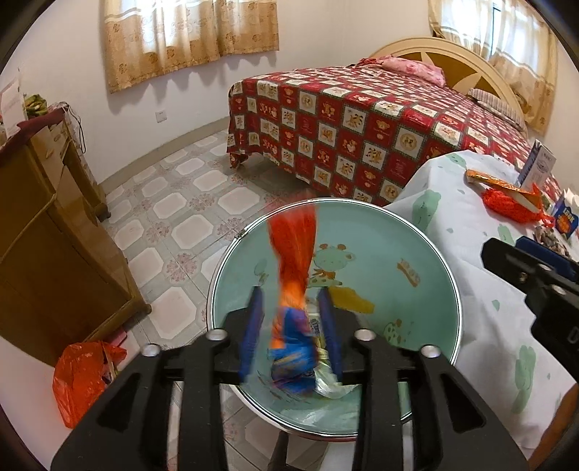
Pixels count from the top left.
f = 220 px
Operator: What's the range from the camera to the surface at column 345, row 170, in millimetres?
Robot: 782 mm.
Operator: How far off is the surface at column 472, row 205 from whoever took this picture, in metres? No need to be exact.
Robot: 0.22 m.
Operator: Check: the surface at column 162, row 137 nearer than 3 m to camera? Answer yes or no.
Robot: Yes.
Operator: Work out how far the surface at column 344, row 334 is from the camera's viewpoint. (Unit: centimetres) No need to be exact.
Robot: 8 cm.
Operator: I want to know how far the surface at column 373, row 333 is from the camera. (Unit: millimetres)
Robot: 76 mm.
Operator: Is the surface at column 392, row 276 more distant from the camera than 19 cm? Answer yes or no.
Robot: Yes.
